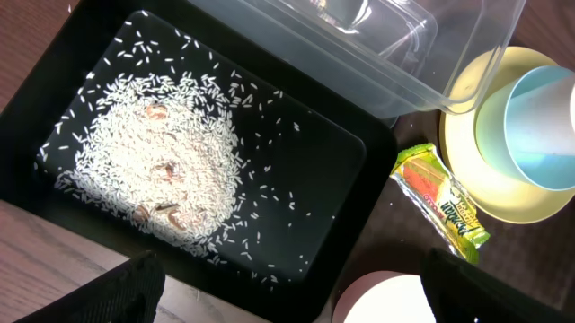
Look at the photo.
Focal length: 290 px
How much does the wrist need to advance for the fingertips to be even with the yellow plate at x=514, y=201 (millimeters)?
196mm
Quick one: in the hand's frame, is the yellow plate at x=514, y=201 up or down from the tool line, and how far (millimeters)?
Down by 106mm
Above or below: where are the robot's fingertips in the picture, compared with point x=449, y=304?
Above
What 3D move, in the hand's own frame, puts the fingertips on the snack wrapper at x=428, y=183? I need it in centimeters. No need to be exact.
Right by 14cm, then down by 8cm, then forward by 18cm
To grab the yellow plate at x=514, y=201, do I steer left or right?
Right
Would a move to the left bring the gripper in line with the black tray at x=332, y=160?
No
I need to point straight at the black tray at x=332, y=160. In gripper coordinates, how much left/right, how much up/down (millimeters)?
Right by 42mm, then down by 50mm
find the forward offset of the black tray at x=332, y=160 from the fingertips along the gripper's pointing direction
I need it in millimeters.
183mm
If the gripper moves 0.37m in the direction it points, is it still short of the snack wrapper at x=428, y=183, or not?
No
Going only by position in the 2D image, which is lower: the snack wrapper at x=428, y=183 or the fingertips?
The fingertips
